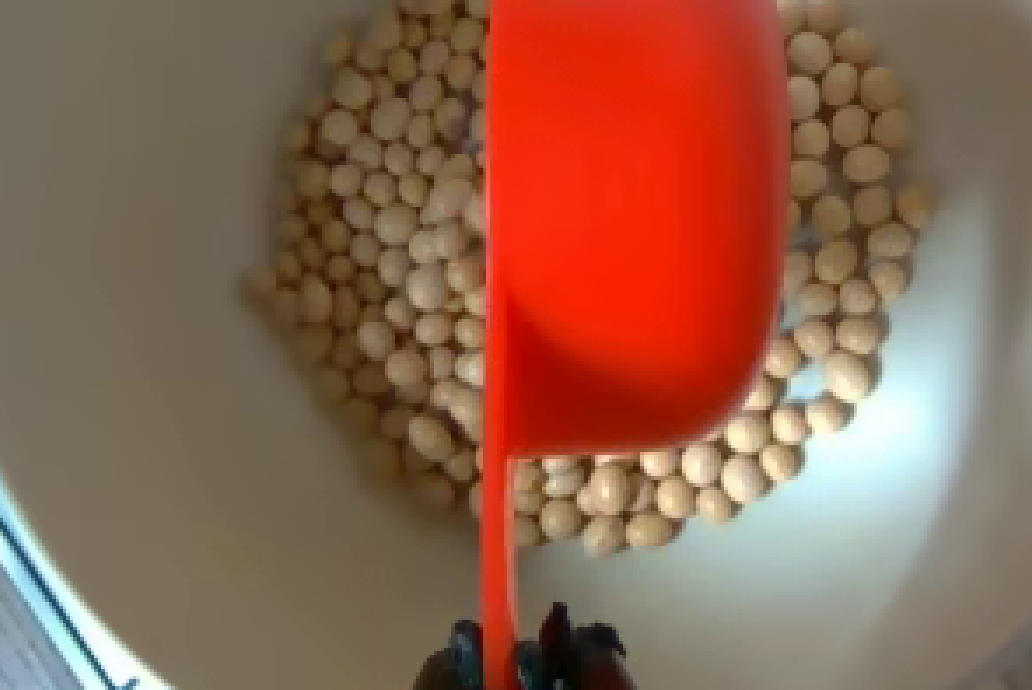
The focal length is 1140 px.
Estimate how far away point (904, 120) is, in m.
0.182
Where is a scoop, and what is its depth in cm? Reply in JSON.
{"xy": [631, 162], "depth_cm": 10.3}
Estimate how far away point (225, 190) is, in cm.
20.3
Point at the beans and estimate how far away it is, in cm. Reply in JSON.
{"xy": [397, 264], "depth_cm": 20.3}
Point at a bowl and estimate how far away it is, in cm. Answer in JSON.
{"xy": [138, 22], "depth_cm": 18.1}
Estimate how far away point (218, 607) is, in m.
0.161
